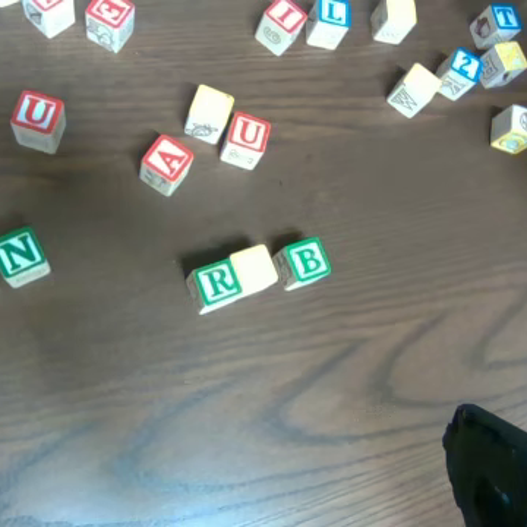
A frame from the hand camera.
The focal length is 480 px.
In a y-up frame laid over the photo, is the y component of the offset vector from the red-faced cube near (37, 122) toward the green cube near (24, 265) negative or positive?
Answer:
Negative
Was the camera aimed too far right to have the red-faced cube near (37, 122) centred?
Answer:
Yes
